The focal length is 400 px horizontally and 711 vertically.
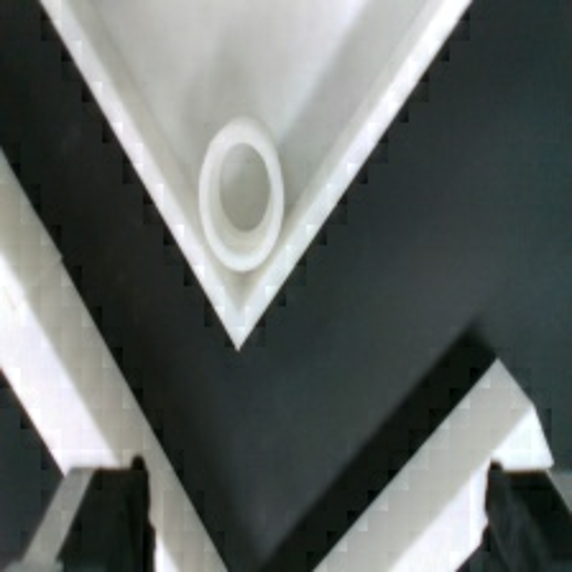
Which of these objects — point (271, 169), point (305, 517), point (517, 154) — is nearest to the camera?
point (271, 169)

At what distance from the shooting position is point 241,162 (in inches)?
7.12

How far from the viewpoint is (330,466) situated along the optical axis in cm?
20.8

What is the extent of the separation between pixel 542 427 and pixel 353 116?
0.448 feet

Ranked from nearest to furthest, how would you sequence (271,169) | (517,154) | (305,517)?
1. (271,169)
2. (517,154)
3. (305,517)

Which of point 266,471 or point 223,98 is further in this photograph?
point 266,471

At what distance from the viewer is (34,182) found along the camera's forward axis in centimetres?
17.8

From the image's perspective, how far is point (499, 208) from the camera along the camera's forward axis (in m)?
0.191

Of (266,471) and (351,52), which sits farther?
(266,471)

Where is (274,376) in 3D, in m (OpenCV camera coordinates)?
(-0.008, 0.026, 0.198)

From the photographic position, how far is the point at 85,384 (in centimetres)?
17.2

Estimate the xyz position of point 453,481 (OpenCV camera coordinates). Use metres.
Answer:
(0.075, 0.052, 0.187)

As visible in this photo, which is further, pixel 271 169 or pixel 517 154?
pixel 517 154

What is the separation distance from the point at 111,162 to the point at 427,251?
14.7cm

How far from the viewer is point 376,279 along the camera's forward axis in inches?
7.61

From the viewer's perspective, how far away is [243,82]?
6.92 inches

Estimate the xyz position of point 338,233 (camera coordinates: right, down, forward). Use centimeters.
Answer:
(2.3, -1.3, 18.9)

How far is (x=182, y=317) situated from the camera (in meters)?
0.191

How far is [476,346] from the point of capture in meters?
0.201

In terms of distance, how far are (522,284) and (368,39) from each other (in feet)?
0.333

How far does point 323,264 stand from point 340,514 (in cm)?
7.8

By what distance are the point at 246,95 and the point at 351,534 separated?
134 millimetres

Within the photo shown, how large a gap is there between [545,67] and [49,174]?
222mm
